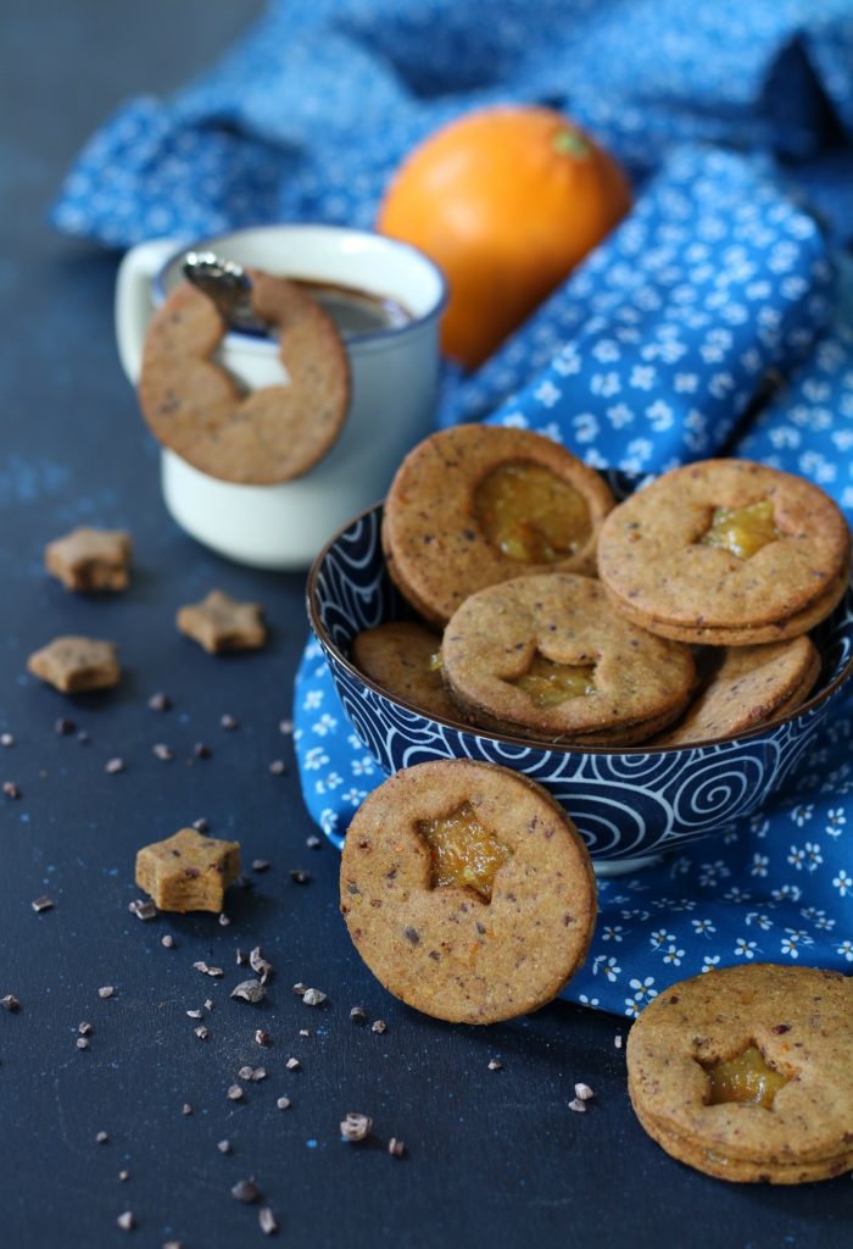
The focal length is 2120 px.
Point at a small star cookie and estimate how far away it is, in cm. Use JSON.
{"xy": [188, 871], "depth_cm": 48.4}
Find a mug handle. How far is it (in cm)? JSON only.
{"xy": [138, 299], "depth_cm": 61.7}
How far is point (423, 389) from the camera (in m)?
0.59
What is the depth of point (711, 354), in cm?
59.8
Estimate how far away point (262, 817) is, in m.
0.52
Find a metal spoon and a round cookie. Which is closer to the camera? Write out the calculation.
Metal spoon: at (224, 289), depth ≈ 56.3 cm
Round cookie: at (456, 917), depth ≈ 45.1 cm
Comparison: 45.1 < 56.3
Answer: round cookie
